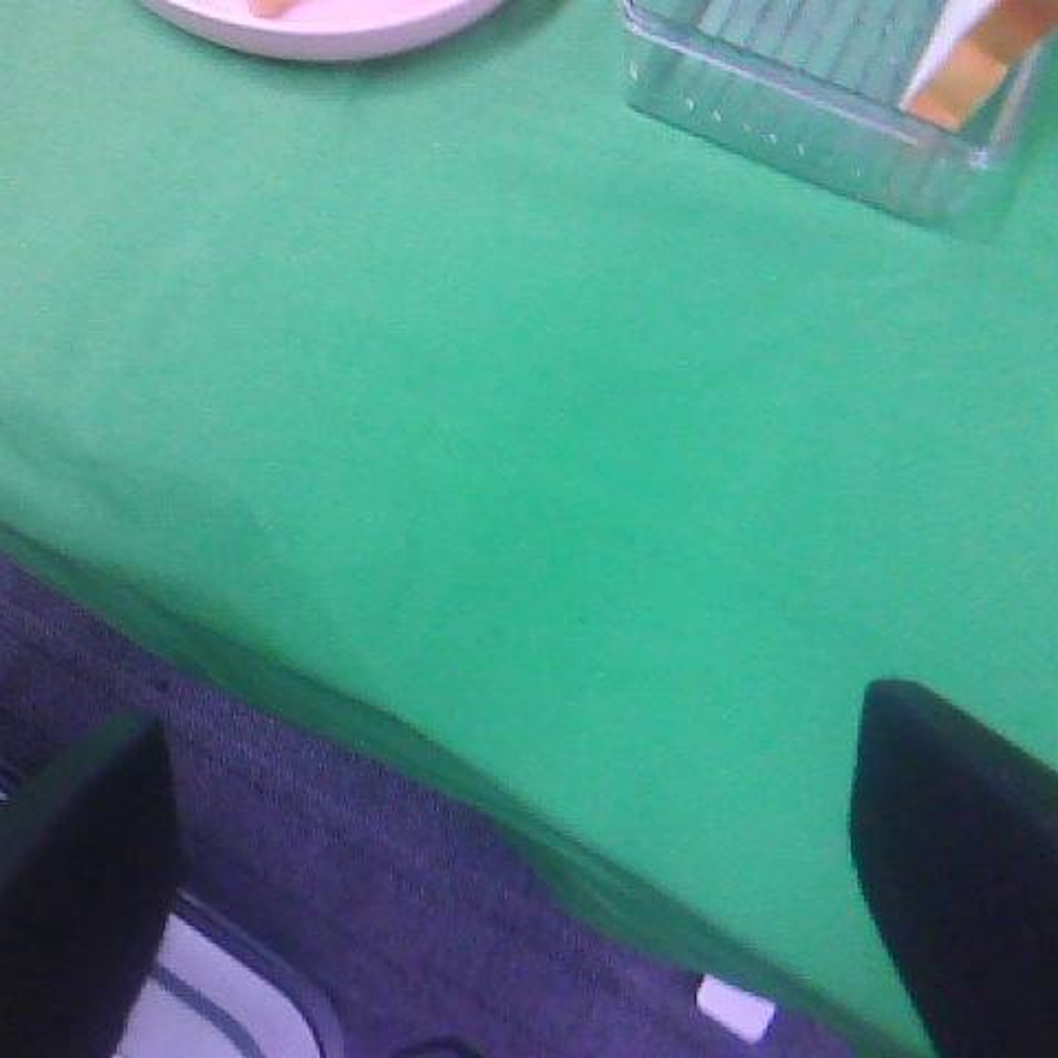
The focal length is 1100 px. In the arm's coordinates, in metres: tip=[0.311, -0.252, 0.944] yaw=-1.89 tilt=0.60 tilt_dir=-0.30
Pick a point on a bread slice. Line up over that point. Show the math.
Bread slice: pixel (968, 67)
Where the gripper would land: (484, 764)
Gap right in the picture: about 0.158 m
Gap up in the picture: about 0.225 m
Picture right, in the arm's axes = (cos(yaw), sin(yaw)) = (cos(-1.89), sin(-1.89)) = (-0.314, -0.949)
Picture up, in the arm's axes = (-sin(yaw), cos(yaw)) = (0.949, -0.314)
Move = gap right * picture right + gap up * picture up = 0.158 * (-0.314, -0.949) + 0.225 * (0.949, -0.314) = (0.164, -0.221) m
New position = tip + move = (0.311, -0.252) + (0.164, -0.221) = (0.475, -0.473) m
Length of the move = sqrt(0.164^2 + (-0.221)^2) = 0.275 m
Lined up before moving (within 0.02 m)? 0.275 >= 0.02, so no
